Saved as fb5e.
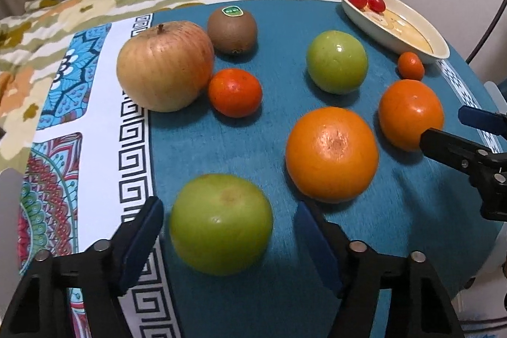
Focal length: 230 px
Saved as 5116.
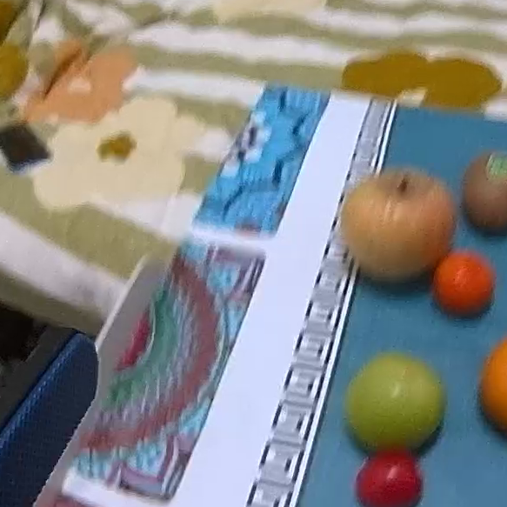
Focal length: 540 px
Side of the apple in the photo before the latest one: left.
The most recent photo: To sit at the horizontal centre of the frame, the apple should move left.
